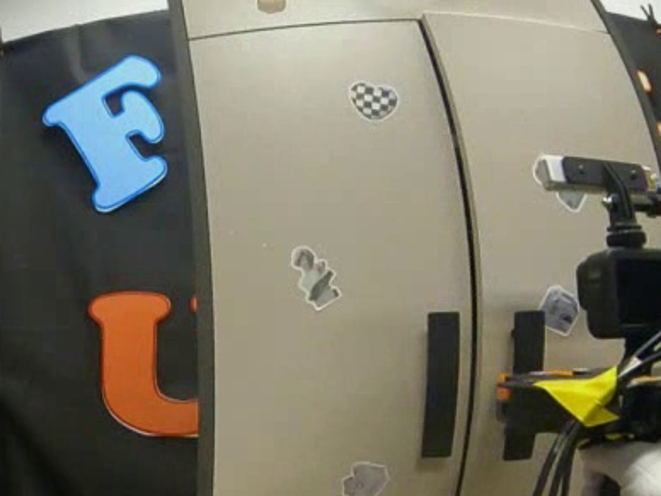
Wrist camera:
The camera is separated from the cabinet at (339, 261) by 51.0 cm.
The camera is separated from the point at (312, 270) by 50.7 cm.
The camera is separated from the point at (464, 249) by 52.2 cm.
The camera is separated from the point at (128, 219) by 96.4 cm.
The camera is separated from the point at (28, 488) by 85.8 cm.
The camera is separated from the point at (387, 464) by 49.4 cm.
